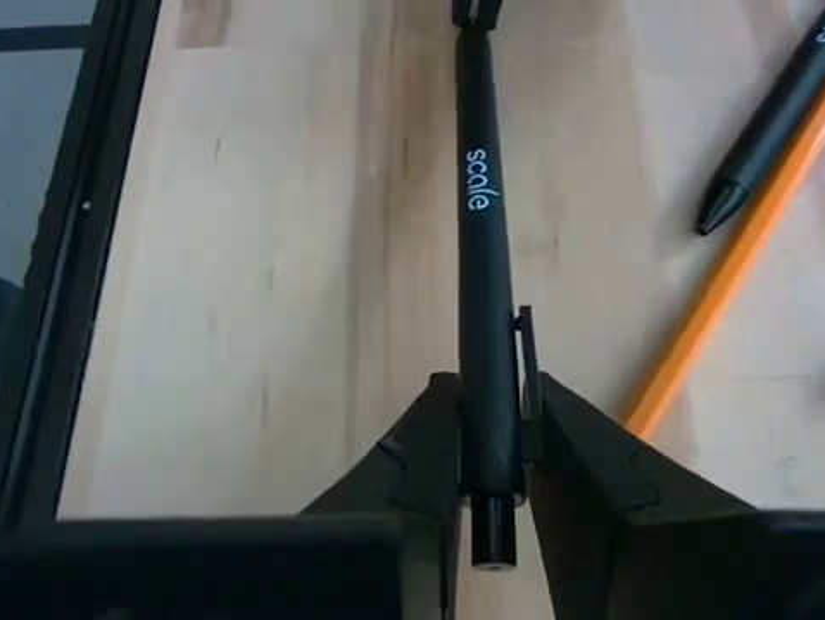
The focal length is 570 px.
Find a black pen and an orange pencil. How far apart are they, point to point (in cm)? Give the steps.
Black pen: at (760, 147), depth ≈ 13.8 cm
Orange pencil: at (656, 396), depth ≈ 12.1 cm
Offset across the image ≈ 6.7 cm
Depth offset = 13.8 - 12.1 = 1.7 cm
Straight-line distance = √(offset across the image² + depth offset²) = √(6.7² + 1.7²) = 6.9 cm
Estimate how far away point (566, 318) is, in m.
0.132
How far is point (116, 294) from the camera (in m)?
0.139
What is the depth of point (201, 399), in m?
0.129
